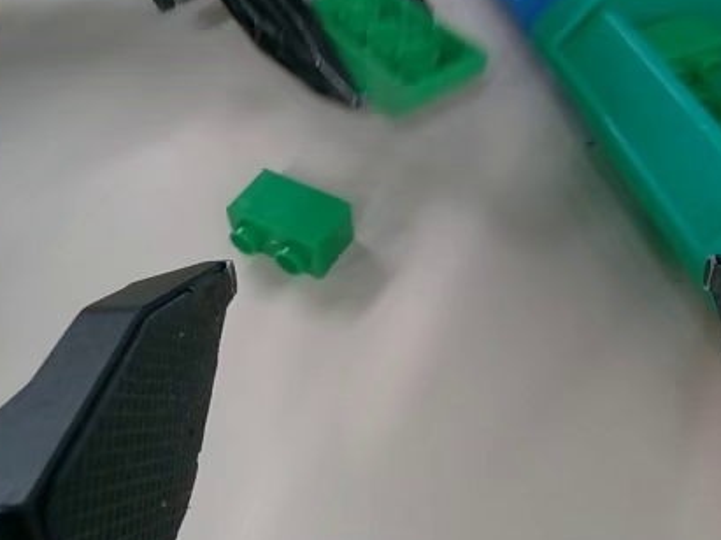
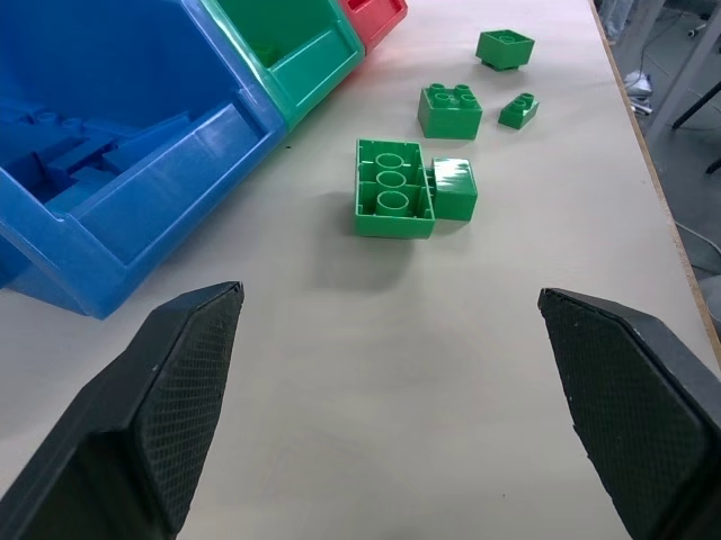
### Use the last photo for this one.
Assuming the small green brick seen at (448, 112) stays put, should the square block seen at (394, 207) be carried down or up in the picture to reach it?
Up.

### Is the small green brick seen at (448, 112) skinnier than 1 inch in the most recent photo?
No.

